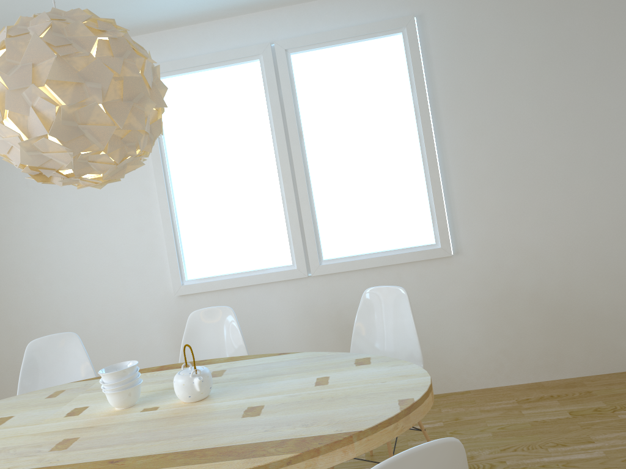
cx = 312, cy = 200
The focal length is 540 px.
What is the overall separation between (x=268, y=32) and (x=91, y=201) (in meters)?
1.69

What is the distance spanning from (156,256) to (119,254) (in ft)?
0.88

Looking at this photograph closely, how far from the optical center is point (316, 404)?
6.02 feet

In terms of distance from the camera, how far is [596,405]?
3.06m

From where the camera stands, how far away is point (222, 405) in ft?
6.46

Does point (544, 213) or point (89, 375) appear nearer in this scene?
point (89, 375)

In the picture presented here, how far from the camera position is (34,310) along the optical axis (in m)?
3.83

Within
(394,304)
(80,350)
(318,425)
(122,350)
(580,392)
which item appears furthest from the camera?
(122,350)

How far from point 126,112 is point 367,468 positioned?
2.14m

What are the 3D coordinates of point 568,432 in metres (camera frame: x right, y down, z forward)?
(1.33, 1.21, 2.81)

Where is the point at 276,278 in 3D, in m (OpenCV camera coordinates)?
(-0.24, 0.52, 3.61)

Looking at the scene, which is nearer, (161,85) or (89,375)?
(161,85)

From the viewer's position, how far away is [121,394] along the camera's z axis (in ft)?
6.79

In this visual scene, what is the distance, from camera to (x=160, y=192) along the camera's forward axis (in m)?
3.67

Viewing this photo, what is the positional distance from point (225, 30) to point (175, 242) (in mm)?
1477

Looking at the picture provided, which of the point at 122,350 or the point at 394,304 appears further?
the point at 122,350

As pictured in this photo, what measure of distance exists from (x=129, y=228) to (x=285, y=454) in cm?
259

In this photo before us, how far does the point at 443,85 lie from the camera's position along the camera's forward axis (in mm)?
3522

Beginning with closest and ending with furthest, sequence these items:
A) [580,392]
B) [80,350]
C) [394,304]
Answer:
1. [394,304]
2. [80,350]
3. [580,392]

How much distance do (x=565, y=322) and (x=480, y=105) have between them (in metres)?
1.50

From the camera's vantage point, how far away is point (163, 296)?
3.74 m

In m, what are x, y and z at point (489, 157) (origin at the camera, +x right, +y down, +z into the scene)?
(1.14, -0.28, 3.51)

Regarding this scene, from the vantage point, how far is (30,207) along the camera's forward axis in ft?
12.5
